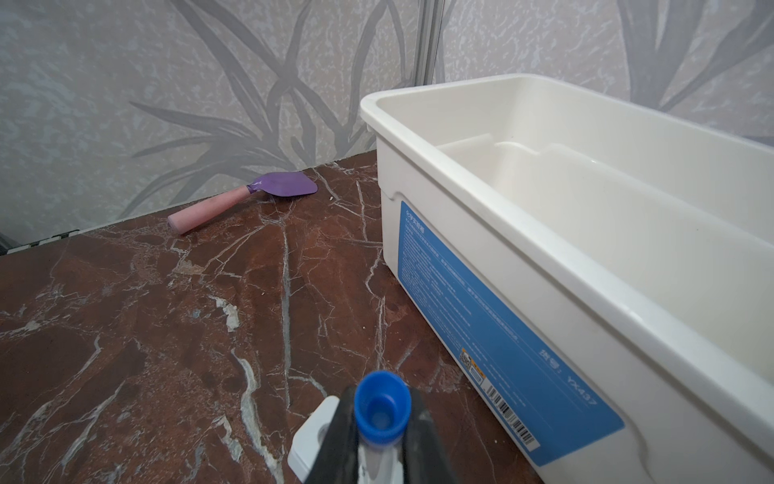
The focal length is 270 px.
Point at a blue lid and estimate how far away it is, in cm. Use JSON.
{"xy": [383, 397], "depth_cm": 7.8}
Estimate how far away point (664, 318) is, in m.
0.090
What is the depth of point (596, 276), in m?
0.102
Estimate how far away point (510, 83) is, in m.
0.300
